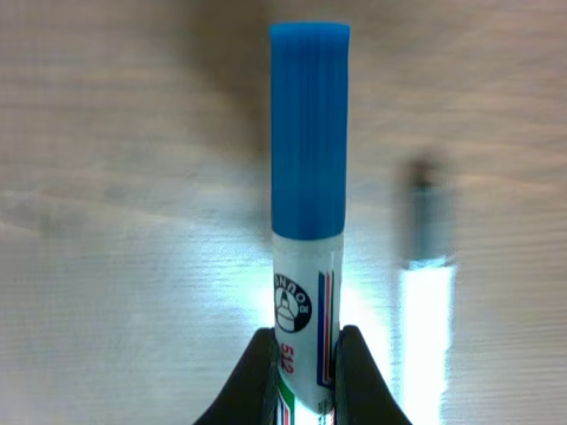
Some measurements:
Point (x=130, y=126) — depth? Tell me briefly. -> Close to 166mm.
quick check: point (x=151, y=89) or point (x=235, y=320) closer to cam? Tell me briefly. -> Point (x=151, y=89), it seems.
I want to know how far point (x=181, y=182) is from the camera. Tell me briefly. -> Looks like 173mm.
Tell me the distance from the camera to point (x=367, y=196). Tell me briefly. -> About 176mm.
